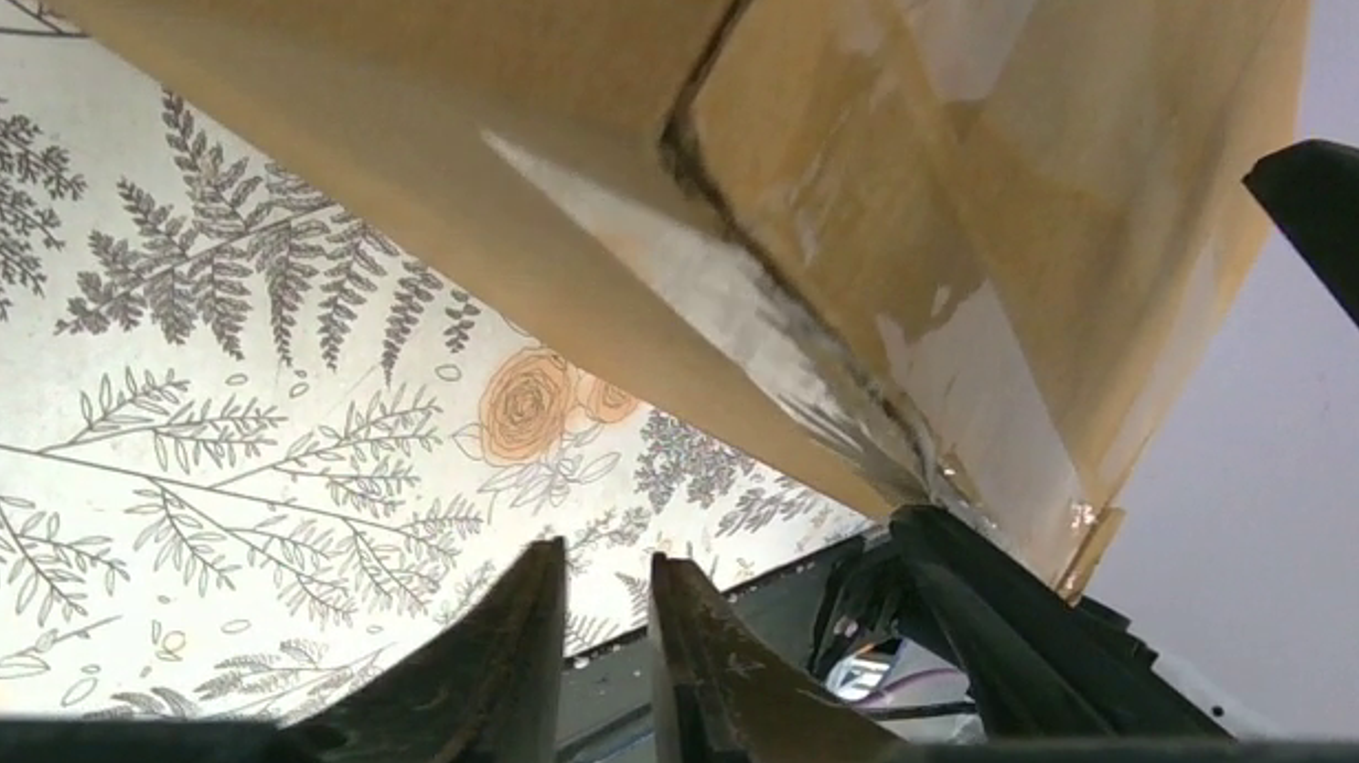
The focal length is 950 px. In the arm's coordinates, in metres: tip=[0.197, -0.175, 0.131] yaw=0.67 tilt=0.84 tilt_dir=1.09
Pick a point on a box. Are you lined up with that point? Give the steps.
Box: pixel (826, 157)
Going straight down, the gripper lands at: (244, 335)
Offset right in the picture ≈ -0.015 m (measured in the arm's xy plane; from this camera angle, the point appears right of the landing spot)
Offset up in the picture ≈ 0.076 m
Picture right, in the arm's axes = (cos(yaw), sin(yaw)) = (cos(0.67), sin(0.67)) = (0.784, 0.621)
Picture up, in the arm's axes = (-sin(yaw), cos(yaw)) = (-0.621, 0.784)
Move = offset right * picture right + offset up * picture up = -0.015 * (0.784, 0.621) + 0.076 * (-0.621, 0.784) = (-0.059, 0.050) m
Goal = tip + move = (0.197, -0.175) + (-0.059, 0.050) = (0.138, -0.125) m
Length of the move = sqrt((-0.059)^2 + 0.050^2) = 0.077 m
Lined up (within 0.02 m)? 0.077 >= 0.02, so no
